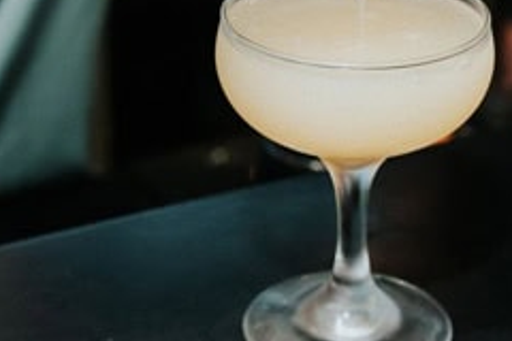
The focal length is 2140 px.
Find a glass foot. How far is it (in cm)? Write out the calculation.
Pixel: (355, 329)
Opposite edges: (242, 327), (449, 337)
Span in the image = sqrt((449 - 242)^2 + (337 - 327)^2) = 207 px
Physical span ≈ 6.6 cm
Distance = focal length * physical span / span in the image = 2140 * 6.6 / 207 = 68.2 cm
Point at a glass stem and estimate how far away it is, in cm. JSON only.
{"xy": [350, 273], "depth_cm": 69.8}
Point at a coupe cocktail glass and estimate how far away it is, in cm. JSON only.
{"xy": [353, 122], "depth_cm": 66.0}
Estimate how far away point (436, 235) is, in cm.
75.0
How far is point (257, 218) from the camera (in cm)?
75.1
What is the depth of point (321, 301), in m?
0.695
